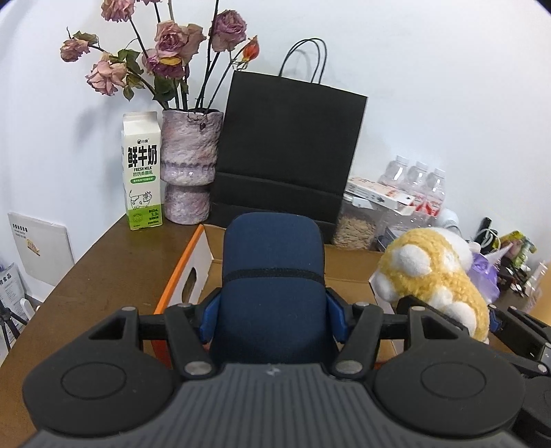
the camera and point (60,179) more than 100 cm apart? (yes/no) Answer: No.
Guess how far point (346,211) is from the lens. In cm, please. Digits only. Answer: 53.9
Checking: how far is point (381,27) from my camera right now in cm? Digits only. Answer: 41.9
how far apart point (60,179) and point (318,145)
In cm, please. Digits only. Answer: 77.5
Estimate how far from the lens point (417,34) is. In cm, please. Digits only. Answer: 41.4
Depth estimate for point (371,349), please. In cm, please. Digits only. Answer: 6.7
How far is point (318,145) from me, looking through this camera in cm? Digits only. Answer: 45.6
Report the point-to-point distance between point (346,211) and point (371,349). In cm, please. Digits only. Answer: 49.4
